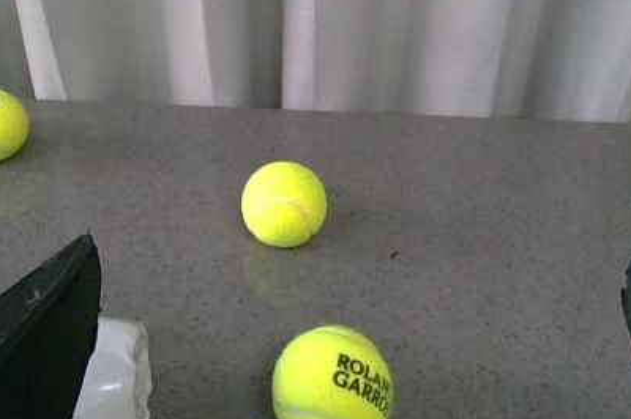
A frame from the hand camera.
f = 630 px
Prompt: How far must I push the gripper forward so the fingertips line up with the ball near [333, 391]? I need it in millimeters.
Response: The ball near [333, 391]: 139 mm.

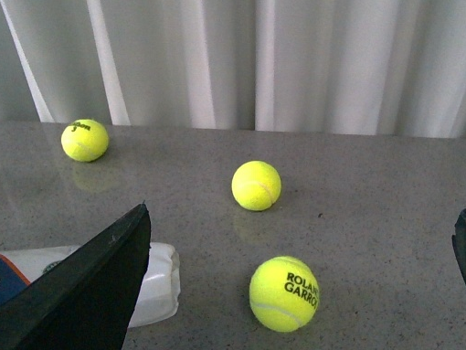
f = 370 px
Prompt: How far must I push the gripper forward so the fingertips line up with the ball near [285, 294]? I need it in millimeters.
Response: The ball near [285, 294]: 139 mm.

